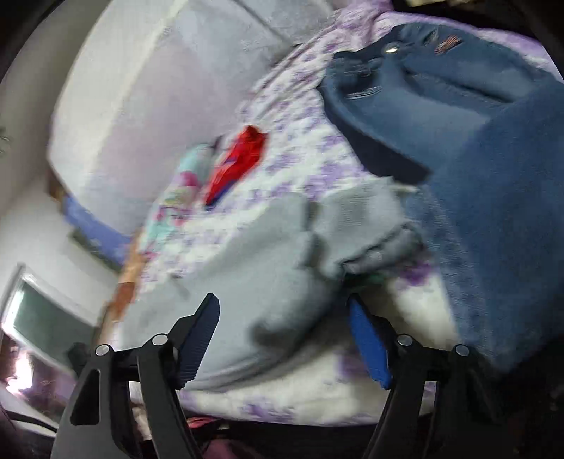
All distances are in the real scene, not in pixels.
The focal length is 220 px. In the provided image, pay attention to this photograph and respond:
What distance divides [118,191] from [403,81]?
1.396 meters

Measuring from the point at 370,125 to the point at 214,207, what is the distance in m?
0.451

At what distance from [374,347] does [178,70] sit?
1061 millimetres

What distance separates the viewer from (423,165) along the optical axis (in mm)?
117

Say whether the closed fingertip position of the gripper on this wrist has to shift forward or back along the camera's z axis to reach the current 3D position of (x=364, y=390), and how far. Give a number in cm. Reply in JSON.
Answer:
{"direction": "back", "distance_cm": 2.6}

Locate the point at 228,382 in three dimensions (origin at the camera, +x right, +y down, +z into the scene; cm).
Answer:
(-4.8, 12.5, 15.8)

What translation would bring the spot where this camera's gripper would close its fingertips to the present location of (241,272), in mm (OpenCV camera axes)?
(-45, -3, 97)

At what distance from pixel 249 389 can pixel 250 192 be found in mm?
326

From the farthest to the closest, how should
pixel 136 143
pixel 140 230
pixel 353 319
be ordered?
1. pixel 140 230
2. pixel 136 143
3. pixel 353 319

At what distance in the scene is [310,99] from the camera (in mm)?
471

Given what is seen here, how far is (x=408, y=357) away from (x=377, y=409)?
0.067 metres

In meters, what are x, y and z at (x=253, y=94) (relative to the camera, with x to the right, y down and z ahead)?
(-0.113, -0.562, 0.697)

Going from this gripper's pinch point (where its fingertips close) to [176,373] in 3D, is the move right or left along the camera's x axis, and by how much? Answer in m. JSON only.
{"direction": "left", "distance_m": 0.039}

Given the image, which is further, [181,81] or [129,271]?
[129,271]

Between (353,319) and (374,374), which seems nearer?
(374,374)

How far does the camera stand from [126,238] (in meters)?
1.320

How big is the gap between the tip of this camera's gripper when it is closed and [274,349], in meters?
0.037

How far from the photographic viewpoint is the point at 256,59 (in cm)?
60.5

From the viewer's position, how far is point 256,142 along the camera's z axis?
49.2 centimetres

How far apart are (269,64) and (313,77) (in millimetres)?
224

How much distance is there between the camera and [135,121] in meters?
0.762

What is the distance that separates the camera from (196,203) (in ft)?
2.314

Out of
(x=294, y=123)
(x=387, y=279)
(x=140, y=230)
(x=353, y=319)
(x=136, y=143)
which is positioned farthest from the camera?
(x=140, y=230)

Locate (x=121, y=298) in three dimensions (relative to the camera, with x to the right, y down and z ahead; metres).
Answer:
(-0.774, 0.274, 0.805)

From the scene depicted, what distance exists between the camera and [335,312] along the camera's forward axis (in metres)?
0.143

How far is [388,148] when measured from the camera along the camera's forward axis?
0.485 ft

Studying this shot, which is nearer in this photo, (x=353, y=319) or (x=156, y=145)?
(x=353, y=319)
